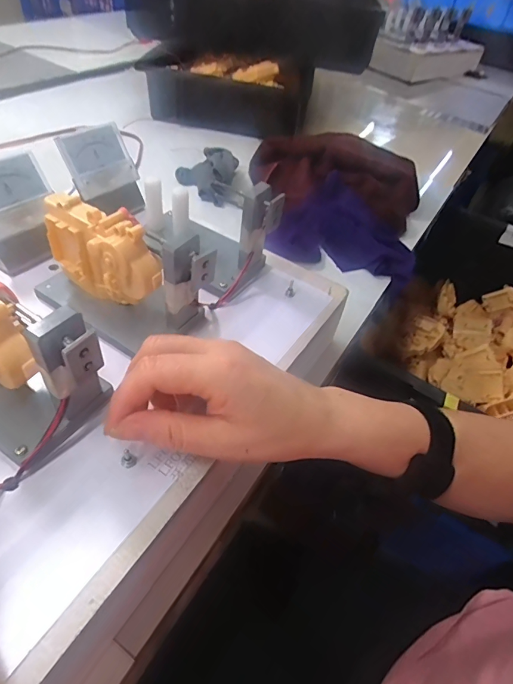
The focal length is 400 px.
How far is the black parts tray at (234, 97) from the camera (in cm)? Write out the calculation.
Endpoints: (134, 67), (312, 86)
Physical size: about 35.7 cm
Apparent size = sqrt((312 - 134)^2 + (86 - 67)^2) = 179 px
Distance = focal length * physical size / apparent size = 400 * 35.7 / 179 = 79.8 cm
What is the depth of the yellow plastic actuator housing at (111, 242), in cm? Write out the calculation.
Endpoints: (54, 193), (137, 303)
Physical size: about 10.1 cm
Apparent size = sqrt((137 - 54)^2 + (303 - 193)^2) = 138 px
Distance = focal length * physical size / apparent size = 400 * 10.1 / 138 = 29.3 cm
